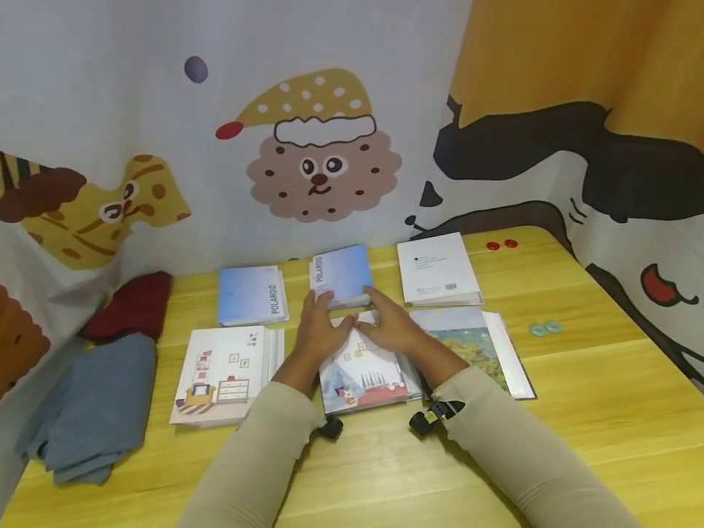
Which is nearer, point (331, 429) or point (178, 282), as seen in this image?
point (331, 429)

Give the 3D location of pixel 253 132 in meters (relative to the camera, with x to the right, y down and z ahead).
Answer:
(-0.148, -0.218, 0.513)

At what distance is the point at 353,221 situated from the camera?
2.354ft

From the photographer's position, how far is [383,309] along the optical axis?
56.9 centimetres

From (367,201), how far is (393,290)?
8.00 inches

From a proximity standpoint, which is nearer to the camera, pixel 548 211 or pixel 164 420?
pixel 164 420

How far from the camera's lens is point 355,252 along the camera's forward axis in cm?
73.5

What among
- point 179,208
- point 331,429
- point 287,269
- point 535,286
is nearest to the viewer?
point 331,429

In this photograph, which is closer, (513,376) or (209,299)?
(513,376)

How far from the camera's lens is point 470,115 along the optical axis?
568mm

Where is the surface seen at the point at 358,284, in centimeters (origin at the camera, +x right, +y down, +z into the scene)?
(1.2, 4.3, 66.6)

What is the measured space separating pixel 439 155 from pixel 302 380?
48.1 cm

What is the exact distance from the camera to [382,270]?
74.3cm

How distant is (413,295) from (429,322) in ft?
0.24

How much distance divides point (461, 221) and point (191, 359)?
63.5 cm

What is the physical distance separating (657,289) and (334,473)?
23.83 inches

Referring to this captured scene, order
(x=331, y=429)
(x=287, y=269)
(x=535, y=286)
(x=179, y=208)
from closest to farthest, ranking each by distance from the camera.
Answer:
(x=331, y=429), (x=179, y=208), (x=535, y=286), (x=287, y=269)

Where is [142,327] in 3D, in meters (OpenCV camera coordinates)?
(-0.389, 0.131, 0.631)

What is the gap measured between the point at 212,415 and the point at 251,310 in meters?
0.21

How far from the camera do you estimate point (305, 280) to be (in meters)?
0.74

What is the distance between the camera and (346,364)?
56.1 centimetres

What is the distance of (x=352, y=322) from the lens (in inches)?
23.88

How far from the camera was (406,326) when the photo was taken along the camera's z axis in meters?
0.54
